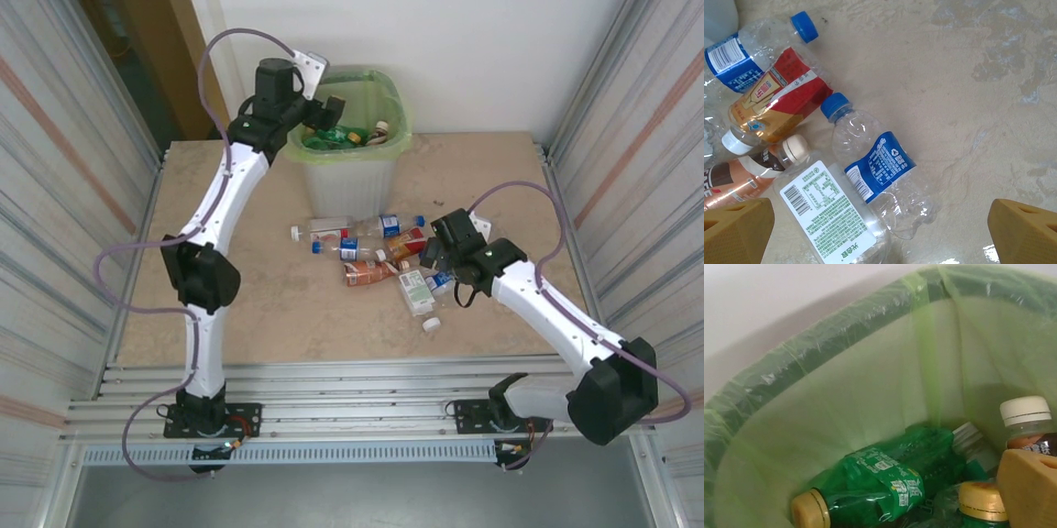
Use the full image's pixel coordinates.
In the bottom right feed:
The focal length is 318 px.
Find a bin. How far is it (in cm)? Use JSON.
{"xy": [830, 332], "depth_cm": 20.6}
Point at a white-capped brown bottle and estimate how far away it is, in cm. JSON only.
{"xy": [1030, 427], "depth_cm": 22.0}
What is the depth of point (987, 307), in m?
0.219
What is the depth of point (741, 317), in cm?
33.6
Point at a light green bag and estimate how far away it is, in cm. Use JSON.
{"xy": [790, 427], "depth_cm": 21.6}
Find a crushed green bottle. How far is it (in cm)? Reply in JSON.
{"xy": [888, 479], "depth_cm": 24.3}
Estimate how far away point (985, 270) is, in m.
0.215
